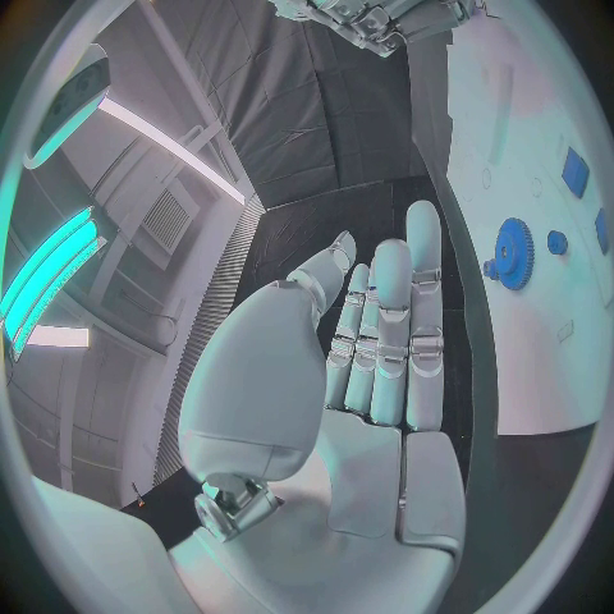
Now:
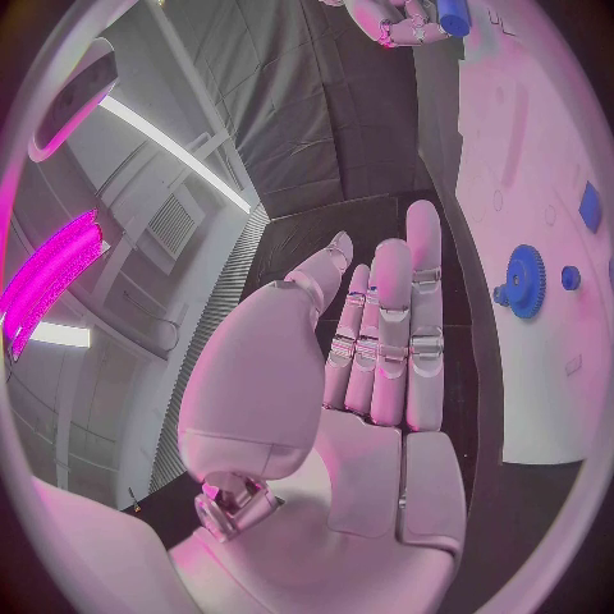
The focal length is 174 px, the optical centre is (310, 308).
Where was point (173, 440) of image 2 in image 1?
[174, 434]
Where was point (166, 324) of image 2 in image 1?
[164, 319]
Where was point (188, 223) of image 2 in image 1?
[183, 217]
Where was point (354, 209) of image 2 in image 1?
[349, 196]
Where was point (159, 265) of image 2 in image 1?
[155, 261]
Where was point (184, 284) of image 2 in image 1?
[181, 278]
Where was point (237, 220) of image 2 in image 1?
[232, 212]
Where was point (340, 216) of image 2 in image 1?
[335, 204]
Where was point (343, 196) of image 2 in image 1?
[338, 183]
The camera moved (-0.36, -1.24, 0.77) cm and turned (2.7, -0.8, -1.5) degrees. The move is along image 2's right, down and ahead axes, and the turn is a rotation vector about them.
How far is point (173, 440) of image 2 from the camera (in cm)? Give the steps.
In image 1: (174, 434)
Lens distortion: too large to triangulate
Depth by eye ≈ 92.0 cm
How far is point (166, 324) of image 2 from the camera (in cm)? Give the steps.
In image 1: (164, 319)
Lens distortion: too large to triangulate
Depth by eye ≈ 149.6 cm
